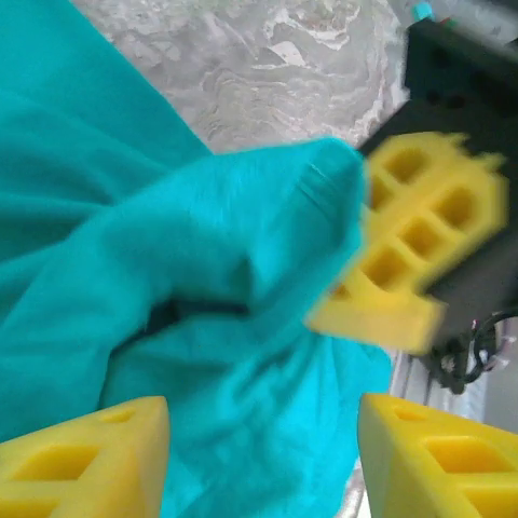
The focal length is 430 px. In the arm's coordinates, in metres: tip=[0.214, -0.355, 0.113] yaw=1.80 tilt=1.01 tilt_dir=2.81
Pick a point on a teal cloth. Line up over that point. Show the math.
Teal cloth: pixel (97, 263)
Where the gripper would land: (107, 417)
Offset right in the picture: about -0.030 m
Offset up in the picture: about 0.038 m
Picture right, in the arm's axes = (cos(yaw), sin(yaw)) = (cos(1.80), sin(1.80)) = (-0.227, 0.974)
Picture up, in the arm's axes = (-sin(yaw), cos(yaw)) = (-0.974, -0.227)
Move = offset right * picture right + offset up * picture up = -0.030 * (-0.227, 0.974) + 0.038 * (-0.974, -0.227) = (-0.030, -0.038) m
New position = tip + move = (0.214, -0.355) + (-0.030, -0.038) = (0.184, -0.393) m
Distance to move = sqrt((-0.030)^2 + (-0.038)^2) = 0.048 m
Lined up already (within 0.02 m)? 0.048 >= 0.02, so no
